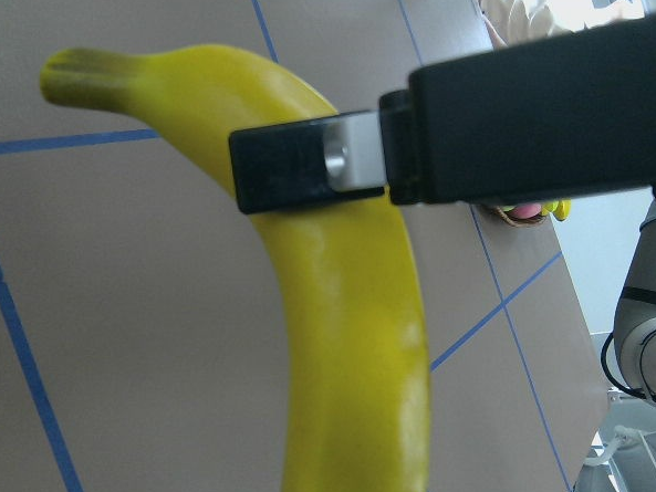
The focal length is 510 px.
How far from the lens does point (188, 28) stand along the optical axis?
1.907ft

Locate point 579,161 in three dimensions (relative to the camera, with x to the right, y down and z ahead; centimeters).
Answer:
(4.5, -1.5, 9.2)

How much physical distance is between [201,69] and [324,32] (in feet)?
2.25

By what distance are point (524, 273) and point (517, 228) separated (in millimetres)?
101

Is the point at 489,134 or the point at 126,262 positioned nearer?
the point at 489,134

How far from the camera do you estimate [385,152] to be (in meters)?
0.12

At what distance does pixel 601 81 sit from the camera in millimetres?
90

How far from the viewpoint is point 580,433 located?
1.11 meters

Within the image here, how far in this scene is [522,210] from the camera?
3.374 ft

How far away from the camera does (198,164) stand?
0.15 m

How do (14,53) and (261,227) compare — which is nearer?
(261,227)

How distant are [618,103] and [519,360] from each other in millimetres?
978

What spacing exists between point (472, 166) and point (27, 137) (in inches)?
17.21

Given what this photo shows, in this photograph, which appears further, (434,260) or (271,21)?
(434,260)

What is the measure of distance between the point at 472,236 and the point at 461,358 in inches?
9.67

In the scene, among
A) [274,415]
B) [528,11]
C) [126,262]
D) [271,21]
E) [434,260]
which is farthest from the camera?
[528,11]

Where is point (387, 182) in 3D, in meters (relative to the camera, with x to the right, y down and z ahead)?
(0.014, -0.014, 0.117)

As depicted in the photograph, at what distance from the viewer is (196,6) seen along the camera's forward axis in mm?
597

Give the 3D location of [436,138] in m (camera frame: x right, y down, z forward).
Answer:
(0.021, -0.021, 0.102)

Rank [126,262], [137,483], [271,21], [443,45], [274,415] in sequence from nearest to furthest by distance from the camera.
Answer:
[137,483] < [126,262] < [274,415] < [271,21] < [443,45]

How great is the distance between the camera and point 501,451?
860 millimetres

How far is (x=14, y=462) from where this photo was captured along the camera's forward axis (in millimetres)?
367

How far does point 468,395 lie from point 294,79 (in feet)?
2.54
